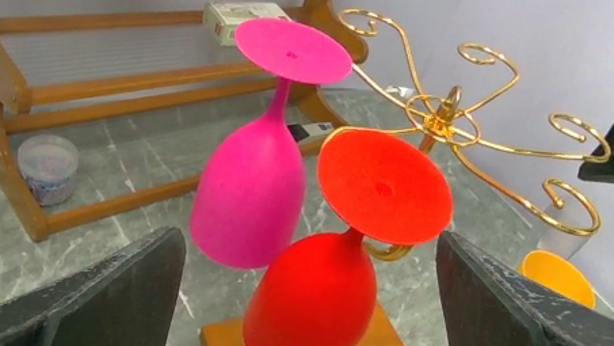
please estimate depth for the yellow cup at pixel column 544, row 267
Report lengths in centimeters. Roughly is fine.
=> 57 cm
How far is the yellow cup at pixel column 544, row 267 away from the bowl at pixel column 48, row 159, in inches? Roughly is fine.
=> 22 in
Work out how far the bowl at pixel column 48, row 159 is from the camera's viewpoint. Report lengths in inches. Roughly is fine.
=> 23 in
